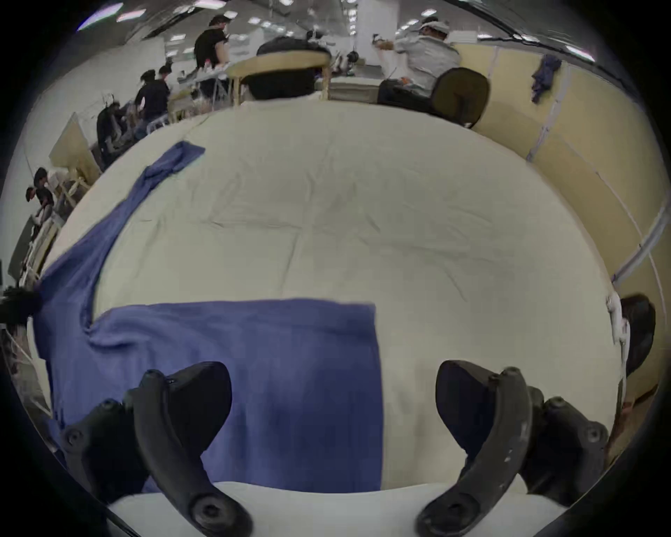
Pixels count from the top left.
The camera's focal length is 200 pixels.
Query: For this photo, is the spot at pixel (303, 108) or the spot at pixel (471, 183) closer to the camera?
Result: the spot at pixel (471, 183)
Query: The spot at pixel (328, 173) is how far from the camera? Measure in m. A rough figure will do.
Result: 0.22 metres
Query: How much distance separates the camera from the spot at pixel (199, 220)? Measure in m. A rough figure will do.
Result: 0.17 metres
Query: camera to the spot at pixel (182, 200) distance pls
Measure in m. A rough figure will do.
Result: 0.19 metres
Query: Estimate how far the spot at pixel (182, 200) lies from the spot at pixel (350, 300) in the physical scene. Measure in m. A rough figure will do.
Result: 0.24 metres
